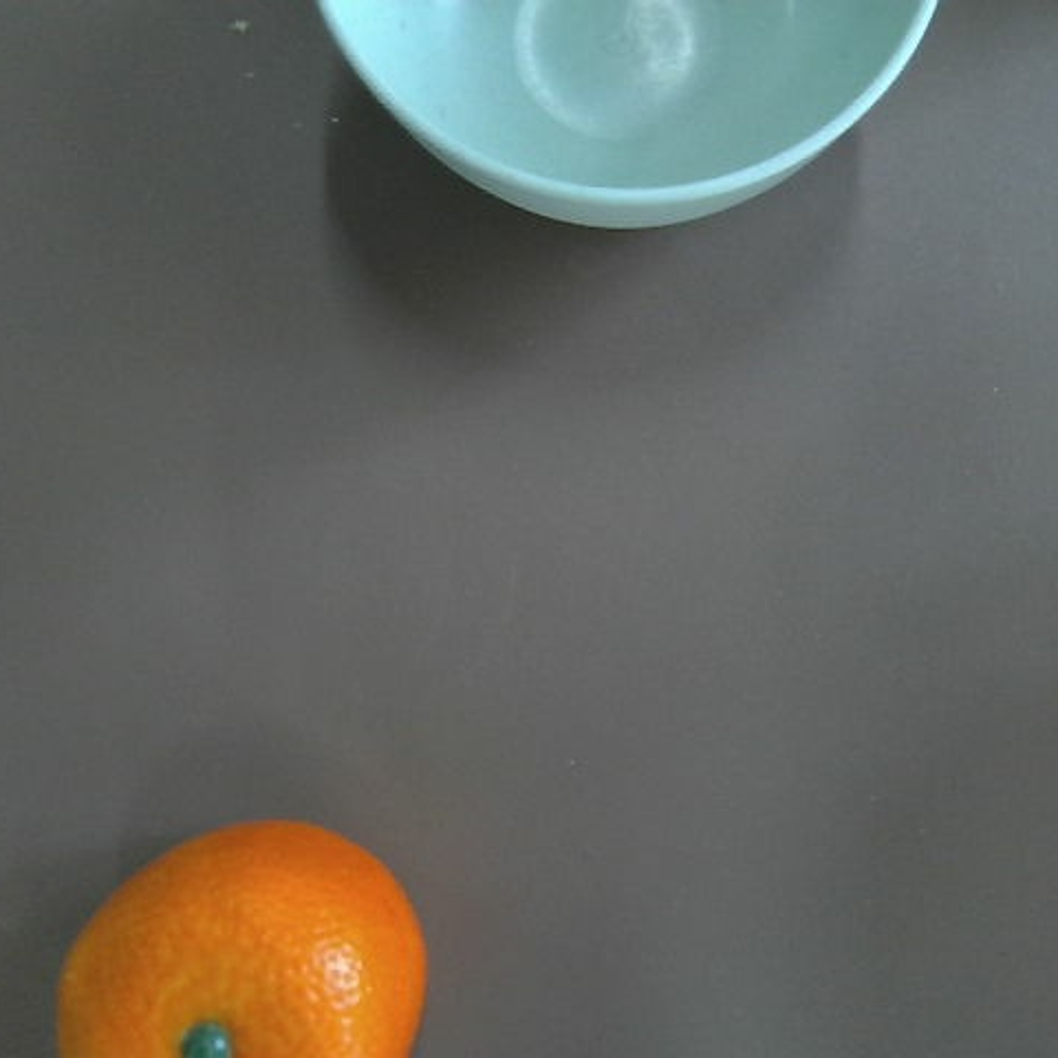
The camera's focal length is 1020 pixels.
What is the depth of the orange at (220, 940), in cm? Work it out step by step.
Actual size ~ 7.0 cm
Opposite edges: (76, 940), (424, 940)
Apparent size = 424 - 76 = 348 px
Depth = focal length * actual size / apparent size = 1020 * 7.0 / 348 = 20.5 cm
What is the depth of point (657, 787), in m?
0.249
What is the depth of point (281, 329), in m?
0.259
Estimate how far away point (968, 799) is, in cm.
25.0
